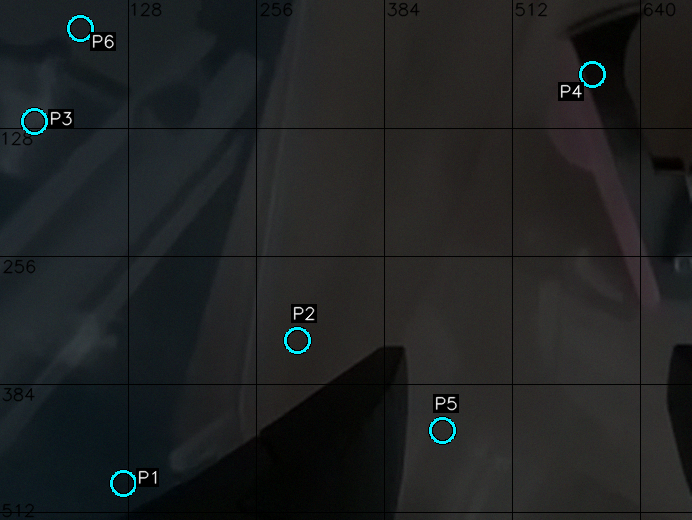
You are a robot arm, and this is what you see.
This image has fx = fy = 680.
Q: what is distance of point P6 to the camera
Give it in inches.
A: around 6.9 inches
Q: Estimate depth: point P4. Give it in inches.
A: around 4.3 inches
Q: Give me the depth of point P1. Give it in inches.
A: around 7.3 inches
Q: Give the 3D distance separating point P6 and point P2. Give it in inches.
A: around 3.5 inches
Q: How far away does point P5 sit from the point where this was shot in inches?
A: around 6.4 inches
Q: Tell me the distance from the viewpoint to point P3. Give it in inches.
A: around 7.5 inches
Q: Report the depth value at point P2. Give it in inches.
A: around 6.8 inches
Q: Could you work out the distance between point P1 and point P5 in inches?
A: around 3.2 inches
